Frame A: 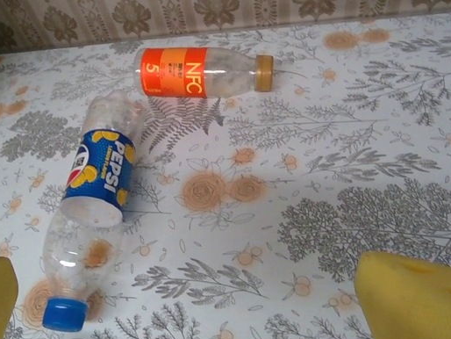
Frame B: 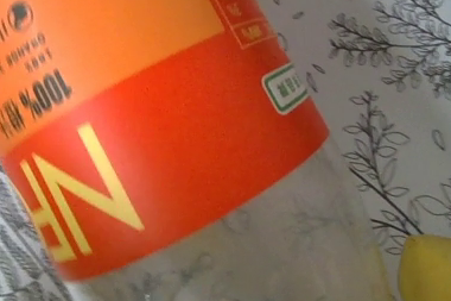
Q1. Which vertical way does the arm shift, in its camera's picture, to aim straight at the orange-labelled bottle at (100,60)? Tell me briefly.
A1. Move up in the image.

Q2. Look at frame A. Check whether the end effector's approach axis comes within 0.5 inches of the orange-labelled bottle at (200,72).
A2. no

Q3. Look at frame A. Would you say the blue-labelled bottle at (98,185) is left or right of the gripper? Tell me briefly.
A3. Pretty sure it's left.

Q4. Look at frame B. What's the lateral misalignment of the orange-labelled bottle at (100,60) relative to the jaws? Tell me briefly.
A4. About 0.5 inches left, I think.

